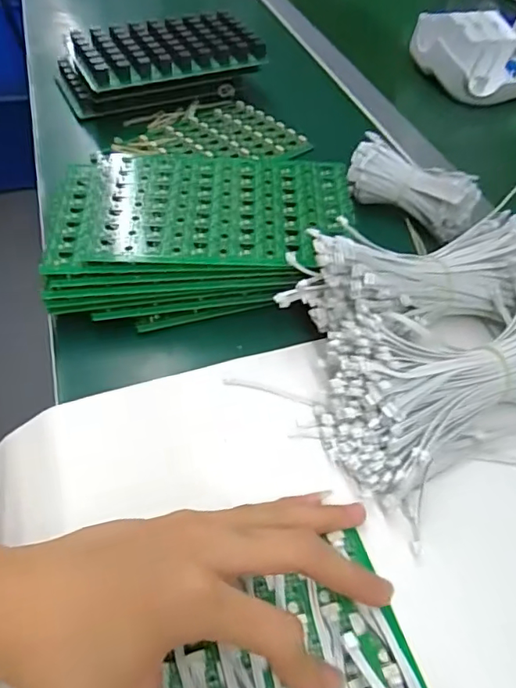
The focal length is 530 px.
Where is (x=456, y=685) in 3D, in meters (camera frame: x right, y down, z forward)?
(0.088, 0.152, 0.235)

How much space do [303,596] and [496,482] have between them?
0.127 metres

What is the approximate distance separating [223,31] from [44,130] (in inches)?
8.47

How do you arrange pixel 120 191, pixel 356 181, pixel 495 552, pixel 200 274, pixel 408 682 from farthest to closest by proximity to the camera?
pixel 356 181 > pixel 120 191 > pixel 200 274 > pixel 495 552 > pixel 408 682

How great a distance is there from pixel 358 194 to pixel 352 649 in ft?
1.108

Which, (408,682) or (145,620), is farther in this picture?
(408,682)

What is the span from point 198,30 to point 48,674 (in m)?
0.585

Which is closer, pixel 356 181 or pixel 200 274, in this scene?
pixel 200 274

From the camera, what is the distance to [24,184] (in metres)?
1.661

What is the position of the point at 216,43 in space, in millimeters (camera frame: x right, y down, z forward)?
(-43, -312, 548)

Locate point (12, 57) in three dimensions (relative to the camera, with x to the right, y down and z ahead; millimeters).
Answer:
(-647, -754, 1389)

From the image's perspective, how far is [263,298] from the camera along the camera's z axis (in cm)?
36.1

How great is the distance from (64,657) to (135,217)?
26.7 cm

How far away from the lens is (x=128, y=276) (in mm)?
345

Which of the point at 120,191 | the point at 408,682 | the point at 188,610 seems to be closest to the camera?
the point at 188,610

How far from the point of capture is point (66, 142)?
0.529 m

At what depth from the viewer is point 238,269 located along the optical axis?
13.62 inches

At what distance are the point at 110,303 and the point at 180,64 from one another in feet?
1.022

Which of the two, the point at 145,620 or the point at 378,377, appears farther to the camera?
the point at 378,377

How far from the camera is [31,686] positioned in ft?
0.671

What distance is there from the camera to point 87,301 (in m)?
0.348

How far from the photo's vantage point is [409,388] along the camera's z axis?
0.922 ft

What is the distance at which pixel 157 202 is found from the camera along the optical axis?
380 millimetres
